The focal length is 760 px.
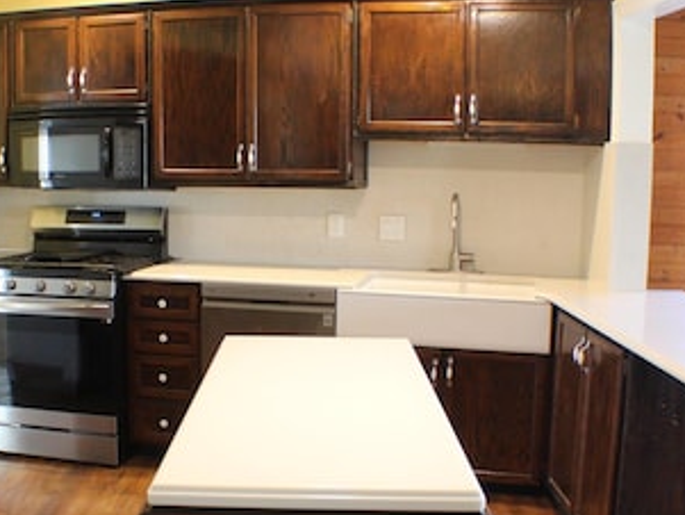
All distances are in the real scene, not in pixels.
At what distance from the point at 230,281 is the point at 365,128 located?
0.94 metres

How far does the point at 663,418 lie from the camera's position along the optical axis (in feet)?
8.19

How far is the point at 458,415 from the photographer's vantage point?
10.8ft

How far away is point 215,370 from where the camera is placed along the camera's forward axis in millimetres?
1905

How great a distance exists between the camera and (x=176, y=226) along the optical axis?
4011 millimetres

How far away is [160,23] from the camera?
11.8ft

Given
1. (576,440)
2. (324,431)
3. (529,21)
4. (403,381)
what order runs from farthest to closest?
(529,21) > (576,440) > (403,381) > (324,431)

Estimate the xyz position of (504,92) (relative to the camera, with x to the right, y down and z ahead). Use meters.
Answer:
(0.70, -0.72, 3.46)

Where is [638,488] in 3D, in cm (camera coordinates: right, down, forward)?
(94, 75, 253)

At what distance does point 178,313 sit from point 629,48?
225 cm

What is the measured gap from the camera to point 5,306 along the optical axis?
135 inches

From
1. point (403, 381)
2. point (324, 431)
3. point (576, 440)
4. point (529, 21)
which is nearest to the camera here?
point (324, 431)

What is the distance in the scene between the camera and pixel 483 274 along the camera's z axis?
3.77m

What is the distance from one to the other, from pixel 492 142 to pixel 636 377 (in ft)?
4.89

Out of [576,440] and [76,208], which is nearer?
[576,440]

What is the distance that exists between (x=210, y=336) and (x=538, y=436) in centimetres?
149

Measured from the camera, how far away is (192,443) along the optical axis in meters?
1.39

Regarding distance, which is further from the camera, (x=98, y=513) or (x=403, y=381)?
(x=98, y=513)

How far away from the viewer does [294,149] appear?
141 inches

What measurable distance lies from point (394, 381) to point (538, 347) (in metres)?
1.50

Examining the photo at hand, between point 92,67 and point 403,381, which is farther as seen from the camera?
point 92,67

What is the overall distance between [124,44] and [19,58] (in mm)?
581

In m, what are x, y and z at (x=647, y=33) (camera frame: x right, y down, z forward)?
(1.24, -0.92, 3.32)
